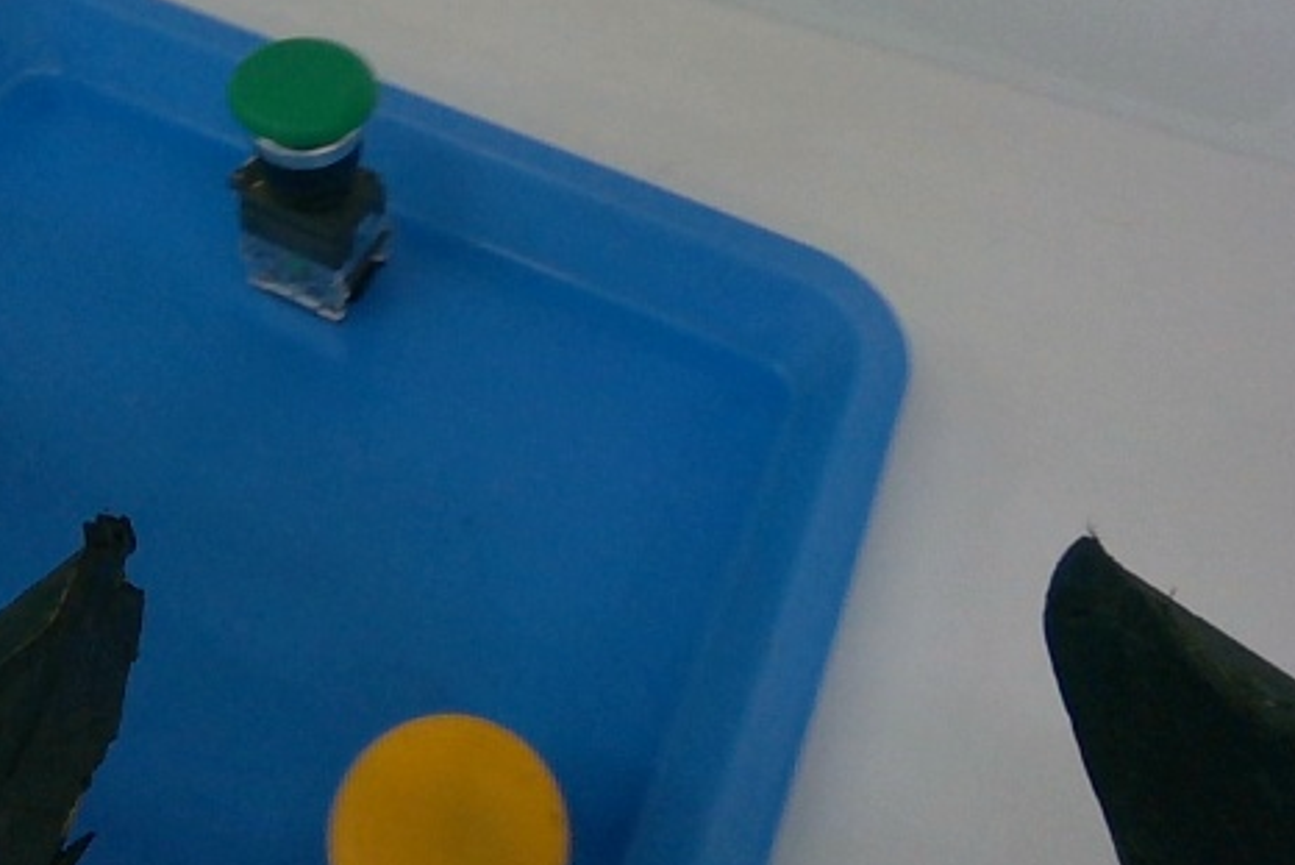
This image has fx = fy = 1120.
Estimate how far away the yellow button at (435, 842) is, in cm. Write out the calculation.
Real size ≈ 3.9 cm
Edges: (326, 842), (571, 842)
Size in pixels = 571 - 326 = 245 px
Depth = focal length * real size / size in pixels = 1120 * 3.9 / 245 = 17.8 cm
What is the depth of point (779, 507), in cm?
29.1
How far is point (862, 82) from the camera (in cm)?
42.7
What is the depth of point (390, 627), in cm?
27.5
